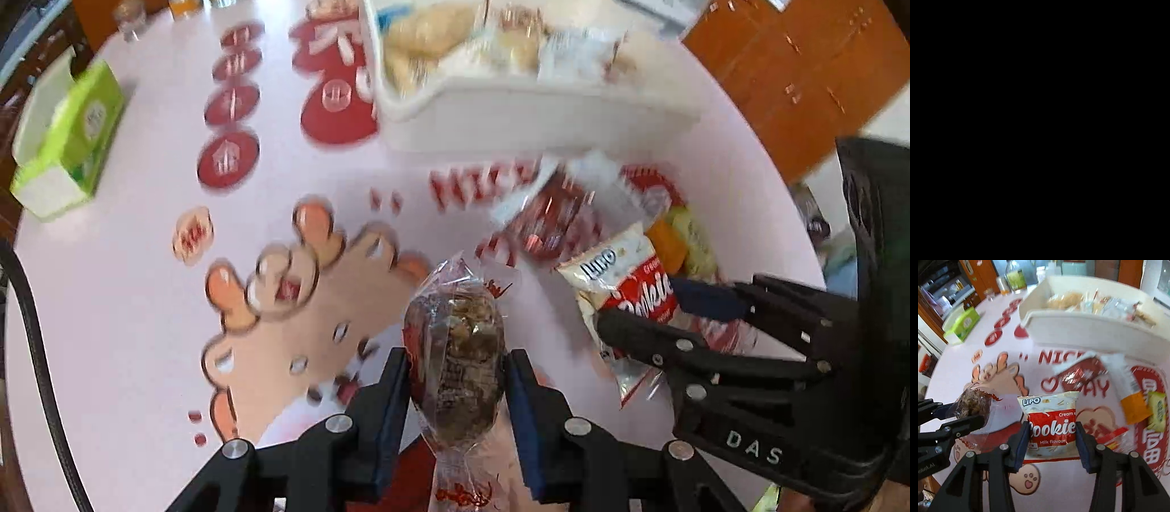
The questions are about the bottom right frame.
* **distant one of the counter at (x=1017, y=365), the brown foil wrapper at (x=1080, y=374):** counter
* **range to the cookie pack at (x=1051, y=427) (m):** 0.11
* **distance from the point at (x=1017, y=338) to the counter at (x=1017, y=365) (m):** 0.08
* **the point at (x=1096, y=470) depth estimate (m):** 0.06
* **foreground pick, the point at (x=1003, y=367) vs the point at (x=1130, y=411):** point at (x=1130, y=411)
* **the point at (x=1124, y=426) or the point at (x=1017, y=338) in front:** point at (x=1124, y=426)
